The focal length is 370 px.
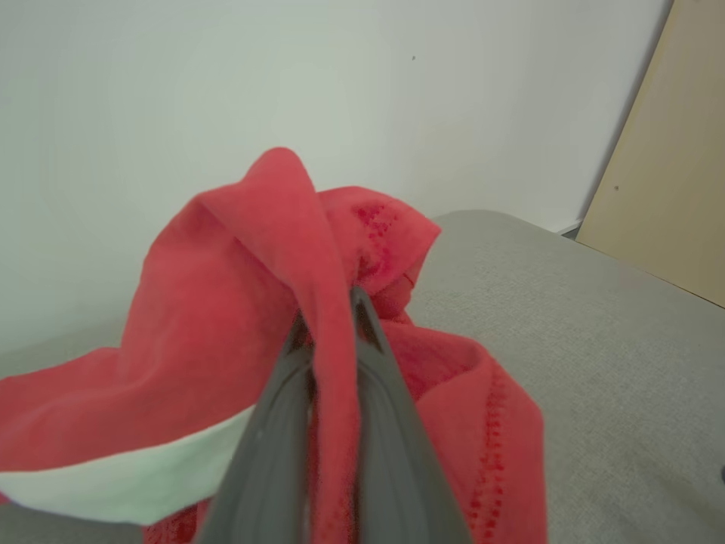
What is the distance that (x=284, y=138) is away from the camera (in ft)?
1.72

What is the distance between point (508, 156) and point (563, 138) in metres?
0.21

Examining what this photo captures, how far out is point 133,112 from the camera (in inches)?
15.65

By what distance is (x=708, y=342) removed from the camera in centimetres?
39.3

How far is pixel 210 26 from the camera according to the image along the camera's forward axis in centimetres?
40.7

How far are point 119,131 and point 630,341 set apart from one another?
0.59 metres

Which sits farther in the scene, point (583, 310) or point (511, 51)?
point (511, 51)

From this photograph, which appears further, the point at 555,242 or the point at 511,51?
the point at 511,51

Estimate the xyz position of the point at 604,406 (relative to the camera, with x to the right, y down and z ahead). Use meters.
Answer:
(0.187, 0.104, 0.290)

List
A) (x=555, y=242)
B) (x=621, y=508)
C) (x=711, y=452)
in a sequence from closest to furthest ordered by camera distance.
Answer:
(x=621, y=508) → (x=711, y=452) → (x=555, y=242)

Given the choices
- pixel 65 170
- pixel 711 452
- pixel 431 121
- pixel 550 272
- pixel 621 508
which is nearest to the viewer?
pixel 621 508

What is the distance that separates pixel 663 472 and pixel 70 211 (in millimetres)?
605

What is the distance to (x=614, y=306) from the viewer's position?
1.390 ft

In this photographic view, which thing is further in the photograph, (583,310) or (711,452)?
(583,310)

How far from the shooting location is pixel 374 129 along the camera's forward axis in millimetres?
607

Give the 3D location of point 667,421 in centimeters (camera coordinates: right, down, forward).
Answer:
(23.6, 11.6, 28.8)

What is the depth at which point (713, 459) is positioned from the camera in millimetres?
267

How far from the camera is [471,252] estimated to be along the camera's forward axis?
0.50m

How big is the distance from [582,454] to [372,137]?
51.6 centimetres

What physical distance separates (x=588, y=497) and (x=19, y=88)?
58.5cm

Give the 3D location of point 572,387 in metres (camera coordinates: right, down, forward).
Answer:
(0.168, 0.093, 0.301)

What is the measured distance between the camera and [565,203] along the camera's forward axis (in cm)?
111.1

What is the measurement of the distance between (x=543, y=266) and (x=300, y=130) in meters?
0.38
